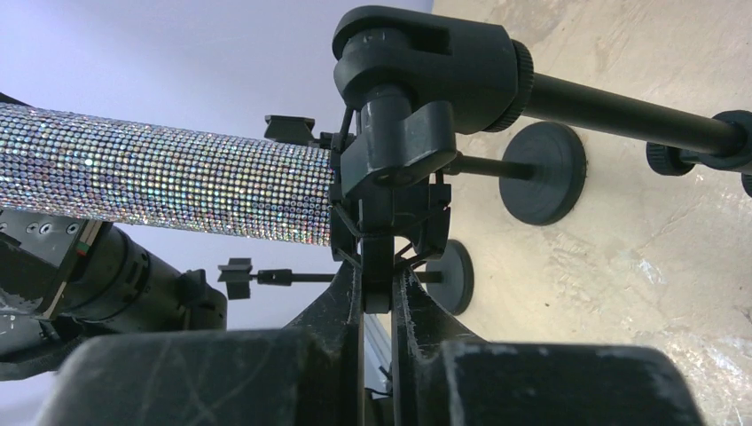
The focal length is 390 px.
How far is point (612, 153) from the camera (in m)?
0.336
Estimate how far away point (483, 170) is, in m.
0.378
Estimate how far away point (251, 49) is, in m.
0.638
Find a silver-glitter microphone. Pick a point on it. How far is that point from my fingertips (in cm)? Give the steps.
Where the fingertips would meet: at (378, 286), depth: about 14.8 cm
Silver-glitter microphone: at (92, 168), depth: about 12.8 cm
Forward = object depth - fingertip depth = 12.8 - 14.8 = -2.0 cm
Right of the fingertips: about -9.5 cm
Down from the fingertips: about -4.3 cm
Total distance = sqrt(forward^2 + right^2 + down^2) = sqrt((-2.0)^2 + (-9.5)^2 + (-4.3)^2) = 10.6 cm
